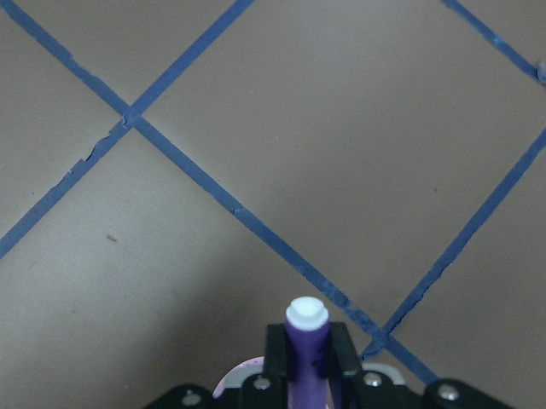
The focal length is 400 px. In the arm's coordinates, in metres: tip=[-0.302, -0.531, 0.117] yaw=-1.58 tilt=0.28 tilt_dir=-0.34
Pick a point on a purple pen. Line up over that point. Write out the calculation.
Purple pen: pixel (308, 327)
Where the gripper would land: (306, 347)
Offset right in the picture ≈ 0.000 m
Offset up in the picture ≈ 0.010 m
Picture right, in the arm's axes = (cos(yaw), sin(yaw)) = (cos(-1.58), sin(-1.58)) = (-0.009, -1.000)
Picture up, in the arm's axes = (-sin(yaw), cos(yaw)) = (1.000, -0.009)
Move = offset right · picture right + offset up · picture up = 0.000 · (-0.009, -1.000) + 0.010 · (1.000, -0.009) = (0.010, 0.000) m
Goal = tip + move = (-0.302, -0.531) + (0.010, 0.000) = (-0.292, -0.531) m
Distance to move = √(0.010² + 0.000²) = 0.010 m
Lined up before moving (within 0.02 m)? 0.010 < 0.02, so yes
